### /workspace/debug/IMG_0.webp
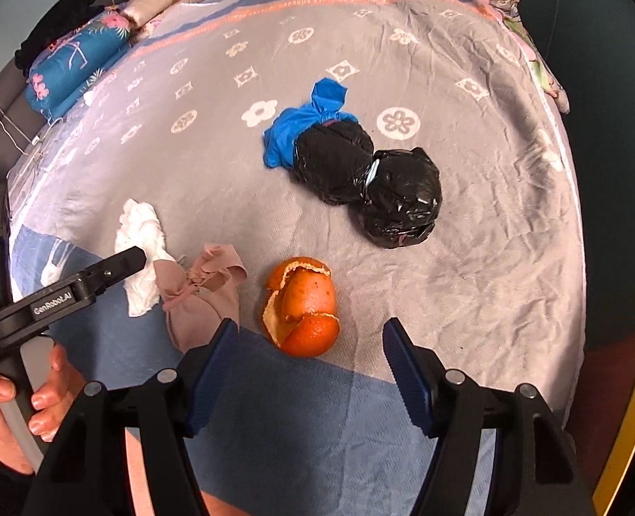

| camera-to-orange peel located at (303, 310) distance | 14.9 centimetres |
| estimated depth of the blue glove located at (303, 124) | 21.5 centimetres |
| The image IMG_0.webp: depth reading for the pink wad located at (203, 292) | 16.4 centimetres |
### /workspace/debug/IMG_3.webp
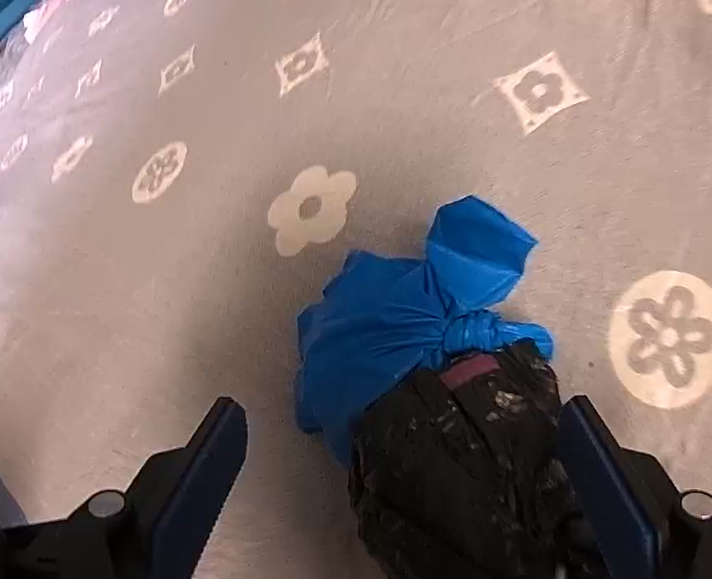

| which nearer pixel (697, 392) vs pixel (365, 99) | pixel (697, 392) |
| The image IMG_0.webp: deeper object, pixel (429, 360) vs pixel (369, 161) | pixel (369, 161) |
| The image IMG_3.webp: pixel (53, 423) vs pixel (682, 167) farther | pixel (53, 423) |
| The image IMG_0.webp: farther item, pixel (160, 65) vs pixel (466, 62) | pixel (160, 65) |
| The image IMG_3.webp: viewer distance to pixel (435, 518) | 11.5 centimetres |
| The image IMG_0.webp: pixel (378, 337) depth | 16.2 centimetres |
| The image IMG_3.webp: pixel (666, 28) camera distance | 17.1 centimetres |
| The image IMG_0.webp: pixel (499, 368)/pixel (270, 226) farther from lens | pixel (270, 226) |
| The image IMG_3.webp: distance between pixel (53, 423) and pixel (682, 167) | 31.8 centimetres |
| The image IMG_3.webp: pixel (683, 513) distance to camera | 6.5 centimetres |
